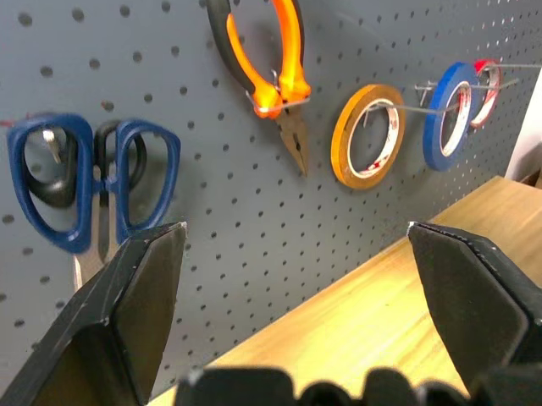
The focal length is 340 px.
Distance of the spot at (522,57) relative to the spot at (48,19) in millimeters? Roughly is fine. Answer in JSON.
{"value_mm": 595}

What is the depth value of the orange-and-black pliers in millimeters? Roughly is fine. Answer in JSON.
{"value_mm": 230}

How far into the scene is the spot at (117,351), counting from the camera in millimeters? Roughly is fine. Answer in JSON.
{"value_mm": 63}

